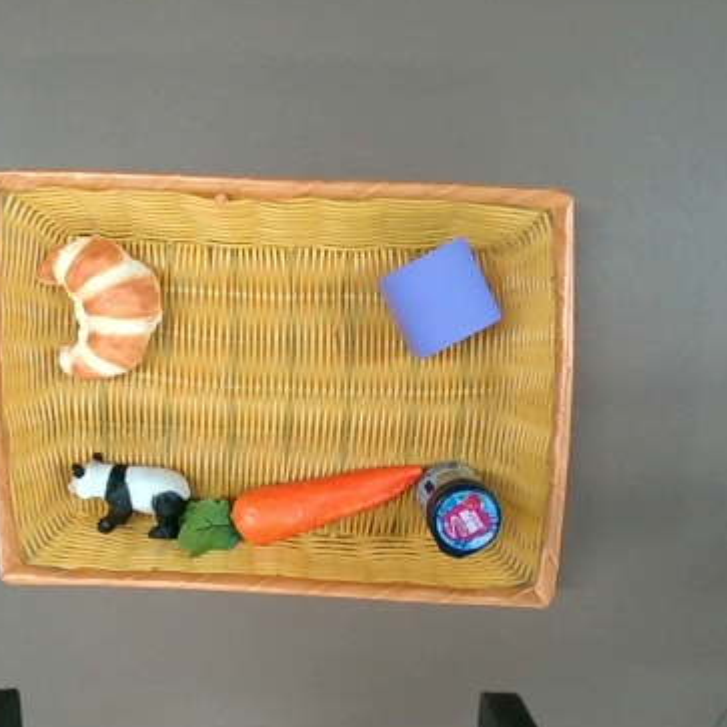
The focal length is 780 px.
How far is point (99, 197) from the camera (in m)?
0.53
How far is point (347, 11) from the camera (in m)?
0.55
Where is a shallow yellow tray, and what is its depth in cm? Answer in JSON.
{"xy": [277, 375], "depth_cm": 58.4}
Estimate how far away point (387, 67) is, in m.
0.55
